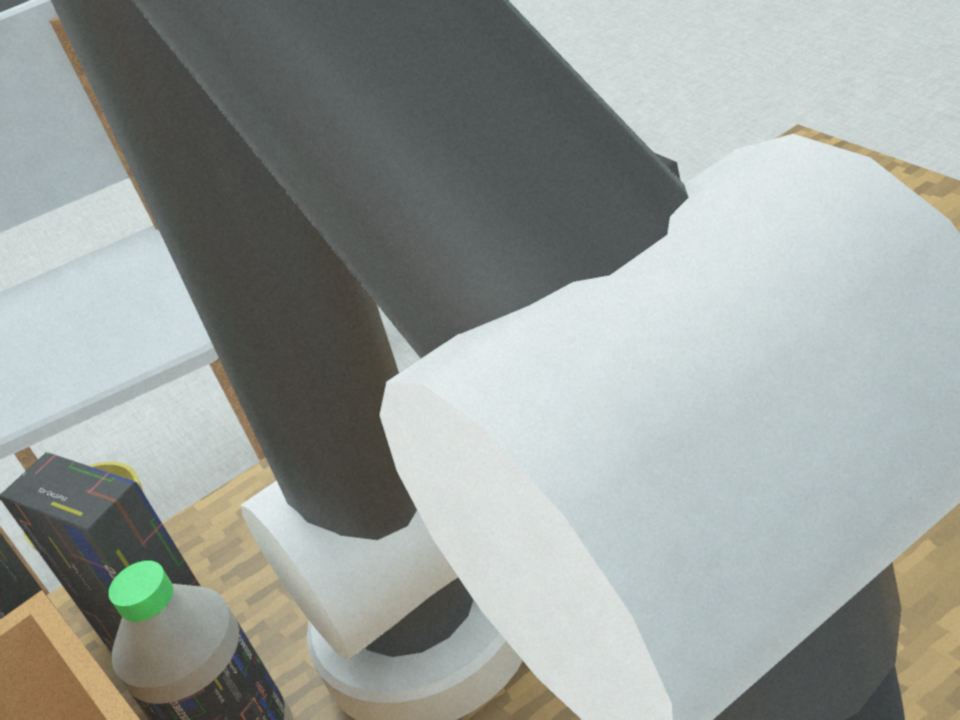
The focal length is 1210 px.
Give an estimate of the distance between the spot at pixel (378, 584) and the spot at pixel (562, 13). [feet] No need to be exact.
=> about 10 feet
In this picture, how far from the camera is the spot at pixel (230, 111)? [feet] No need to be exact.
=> about 1 foot
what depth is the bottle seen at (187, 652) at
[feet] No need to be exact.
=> about 2 feet
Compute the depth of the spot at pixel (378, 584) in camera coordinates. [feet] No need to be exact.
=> about 2 feet
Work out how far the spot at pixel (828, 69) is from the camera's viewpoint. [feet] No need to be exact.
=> about 9 feet
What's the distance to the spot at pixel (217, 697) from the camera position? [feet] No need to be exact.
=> about 2 feet
